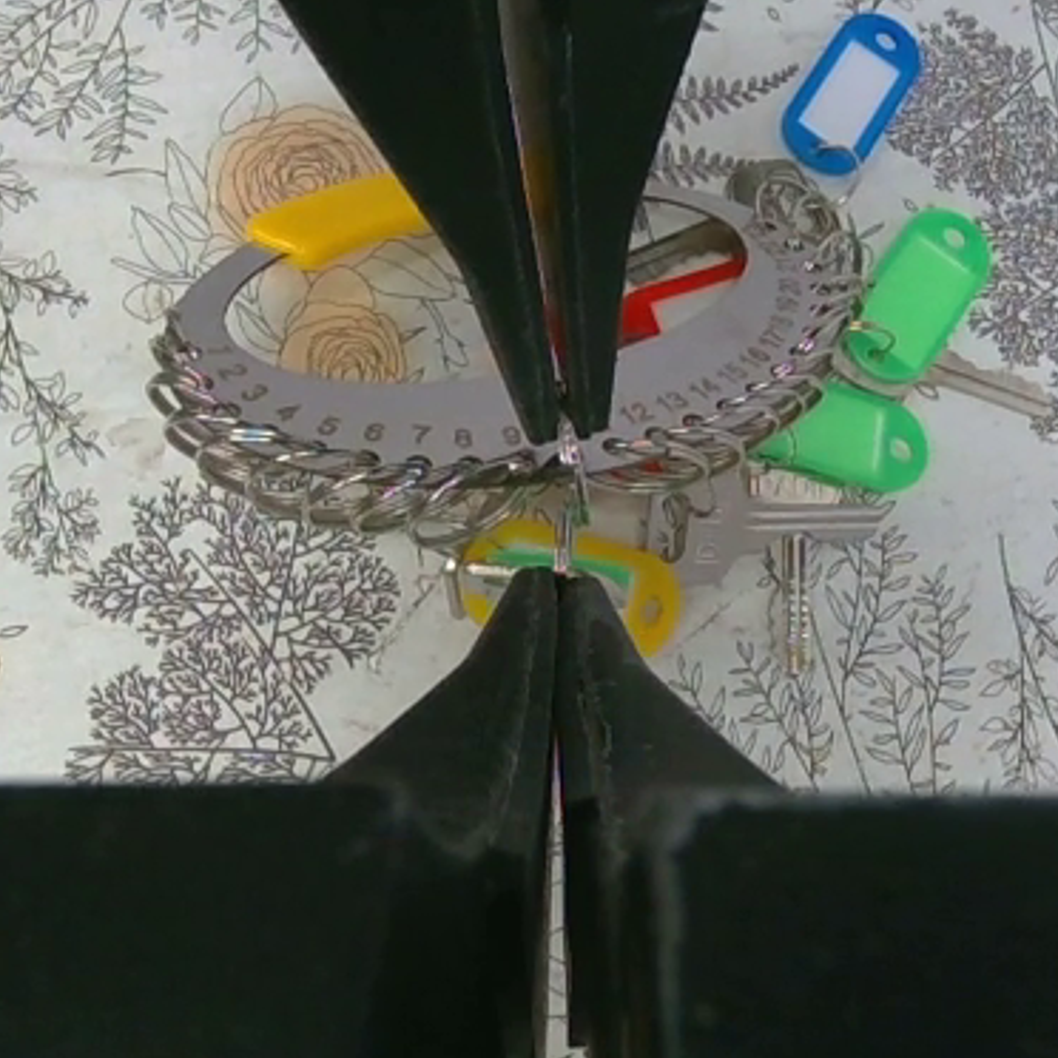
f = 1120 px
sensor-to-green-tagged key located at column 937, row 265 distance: 25.2 cm
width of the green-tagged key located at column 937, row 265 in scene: 2.2 cm
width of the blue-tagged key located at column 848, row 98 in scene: 2.2 cm
